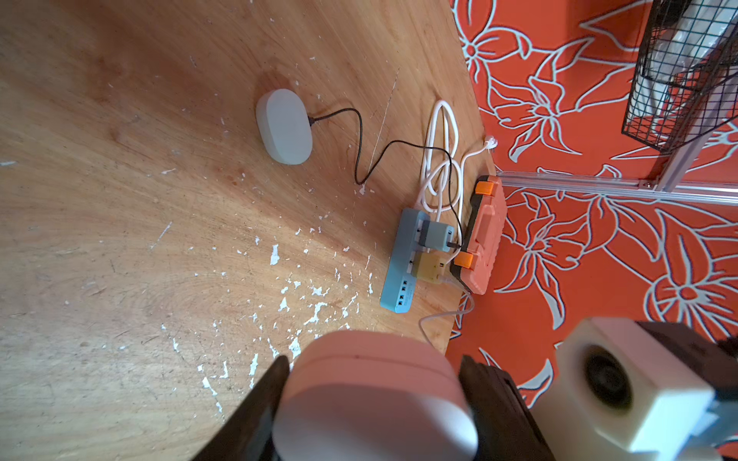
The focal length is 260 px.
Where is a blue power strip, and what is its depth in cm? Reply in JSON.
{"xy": [398, 290], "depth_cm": 40.5}
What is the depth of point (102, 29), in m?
0.150
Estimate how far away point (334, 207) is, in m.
0.313
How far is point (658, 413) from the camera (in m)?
0.082
